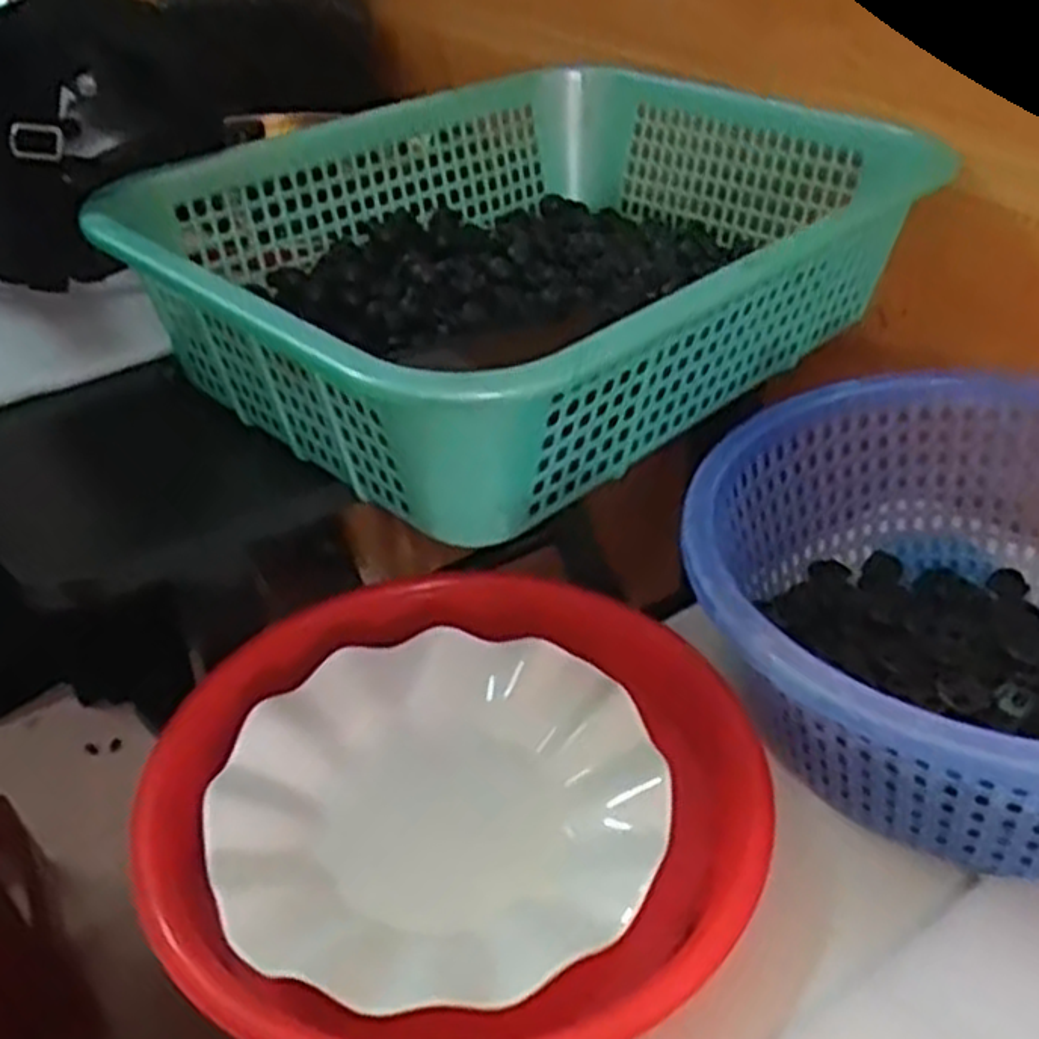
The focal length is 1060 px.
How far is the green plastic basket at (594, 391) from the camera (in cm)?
55.1
